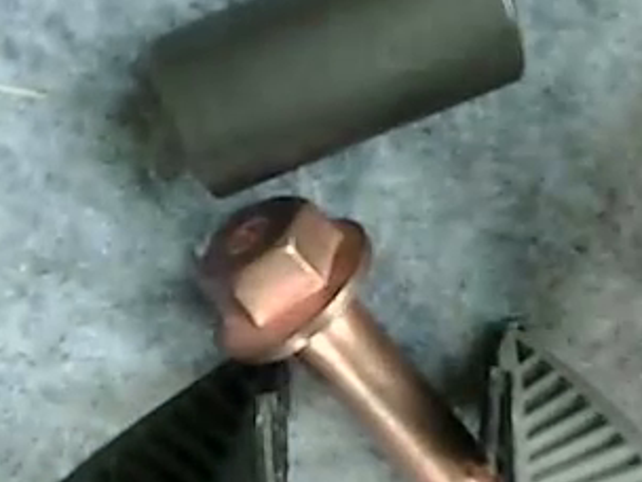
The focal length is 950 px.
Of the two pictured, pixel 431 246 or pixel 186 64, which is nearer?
pixel 186 64

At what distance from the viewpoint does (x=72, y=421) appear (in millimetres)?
119

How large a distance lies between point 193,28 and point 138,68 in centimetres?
1.3

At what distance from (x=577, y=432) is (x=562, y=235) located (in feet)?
0.08

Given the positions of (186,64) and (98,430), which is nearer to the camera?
(186,64)

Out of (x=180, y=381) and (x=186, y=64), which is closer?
(x=186, y=64)

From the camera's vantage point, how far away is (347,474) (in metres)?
0.12

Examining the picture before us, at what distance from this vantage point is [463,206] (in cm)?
11.2

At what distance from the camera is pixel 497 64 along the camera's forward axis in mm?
91

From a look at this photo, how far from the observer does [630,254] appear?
4.56 inches

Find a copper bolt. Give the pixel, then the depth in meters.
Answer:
(343,356), 0.111 meters

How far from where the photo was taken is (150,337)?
0.379ft

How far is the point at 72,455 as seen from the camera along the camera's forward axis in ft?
0.40

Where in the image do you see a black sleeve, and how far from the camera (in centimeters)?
(332, 53), 8.9 centimeters

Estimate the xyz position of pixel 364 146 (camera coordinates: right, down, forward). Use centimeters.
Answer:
(0.5, -1.1, 10.8)

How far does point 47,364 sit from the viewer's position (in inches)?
4.57

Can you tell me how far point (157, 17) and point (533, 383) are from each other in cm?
5.9

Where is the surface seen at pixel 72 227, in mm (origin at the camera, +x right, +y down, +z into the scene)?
(-28, -2, 110)
